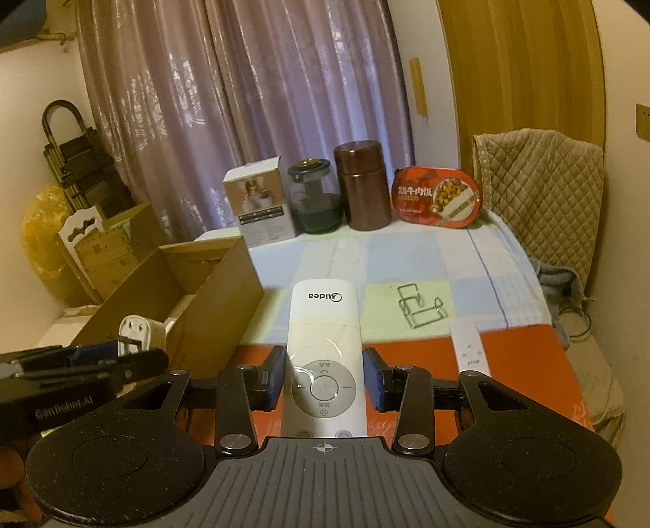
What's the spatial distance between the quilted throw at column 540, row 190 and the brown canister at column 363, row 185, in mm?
465mm
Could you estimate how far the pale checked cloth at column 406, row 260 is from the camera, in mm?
572mm
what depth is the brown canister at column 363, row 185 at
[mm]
643mm
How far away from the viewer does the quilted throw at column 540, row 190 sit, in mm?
604mm
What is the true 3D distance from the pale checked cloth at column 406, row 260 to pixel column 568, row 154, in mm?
544mm
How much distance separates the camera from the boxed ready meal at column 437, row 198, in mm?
619mm
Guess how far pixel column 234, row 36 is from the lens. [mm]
1103mm
